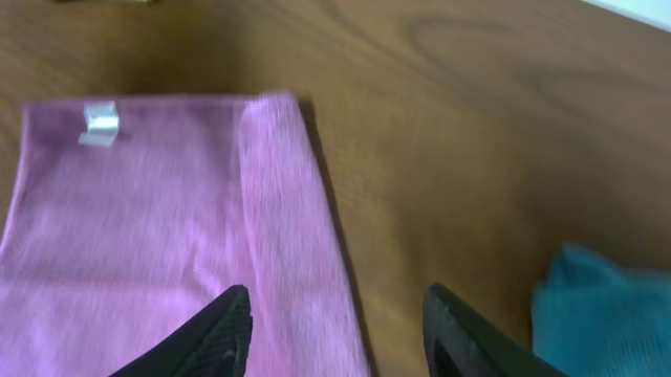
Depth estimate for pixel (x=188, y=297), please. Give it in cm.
21.8 cm

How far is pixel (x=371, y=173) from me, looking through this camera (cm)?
24.6 cm

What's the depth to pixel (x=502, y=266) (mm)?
224 mm

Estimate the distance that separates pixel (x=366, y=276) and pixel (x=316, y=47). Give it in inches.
7.4 in

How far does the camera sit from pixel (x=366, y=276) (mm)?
223 mm

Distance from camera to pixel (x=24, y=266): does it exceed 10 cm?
Yes

